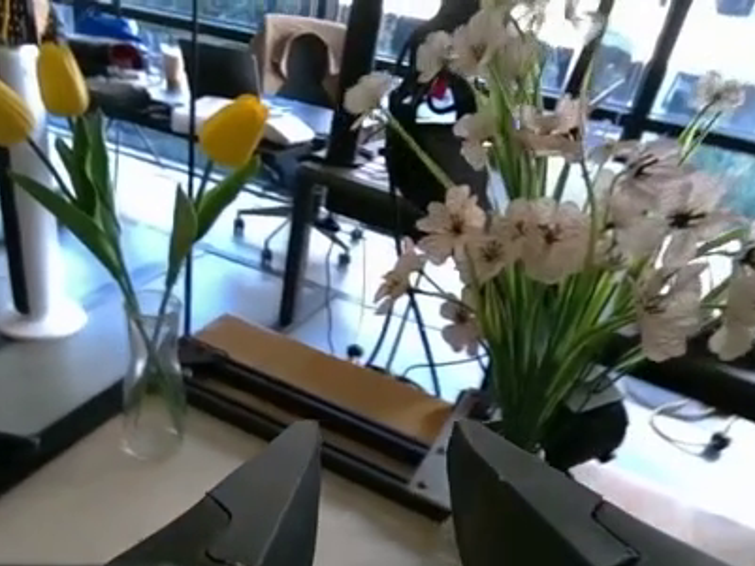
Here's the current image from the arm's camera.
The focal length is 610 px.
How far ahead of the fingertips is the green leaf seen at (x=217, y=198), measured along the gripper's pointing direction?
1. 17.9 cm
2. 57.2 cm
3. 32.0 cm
3
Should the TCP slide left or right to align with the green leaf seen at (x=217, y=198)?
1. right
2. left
2
